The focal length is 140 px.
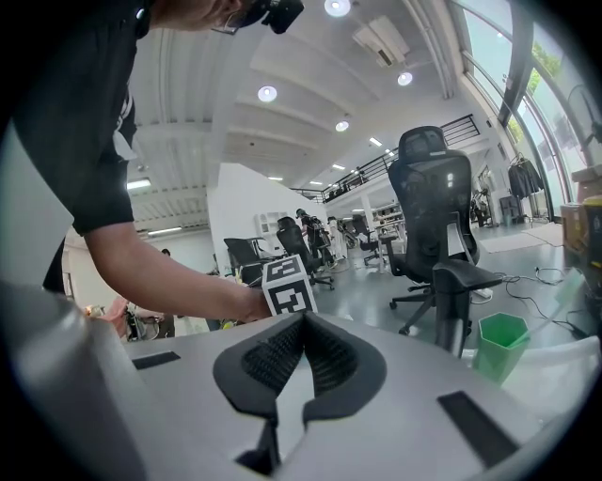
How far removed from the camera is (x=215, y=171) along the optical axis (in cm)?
224.6

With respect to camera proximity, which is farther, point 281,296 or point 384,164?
point 384,164

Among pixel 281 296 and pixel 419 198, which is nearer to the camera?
pixel 281 296

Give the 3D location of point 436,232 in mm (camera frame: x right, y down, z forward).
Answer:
(708, -53, 599)

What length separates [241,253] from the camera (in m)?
1.666

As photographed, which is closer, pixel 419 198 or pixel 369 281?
pixel 419 198

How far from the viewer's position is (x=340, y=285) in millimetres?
2211

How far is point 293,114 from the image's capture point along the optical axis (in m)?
4.493

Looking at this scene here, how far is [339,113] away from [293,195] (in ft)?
13.791

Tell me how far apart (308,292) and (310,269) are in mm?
1911

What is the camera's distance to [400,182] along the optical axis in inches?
24.84

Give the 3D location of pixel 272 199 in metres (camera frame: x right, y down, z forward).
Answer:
(-1.016, -1.366, 4.392)

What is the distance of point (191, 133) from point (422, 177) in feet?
8.239

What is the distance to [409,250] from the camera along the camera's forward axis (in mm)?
712

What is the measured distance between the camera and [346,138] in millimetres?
5727

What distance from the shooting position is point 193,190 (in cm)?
282.1

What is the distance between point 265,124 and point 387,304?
22.003 feet

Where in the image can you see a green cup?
(499, 343)
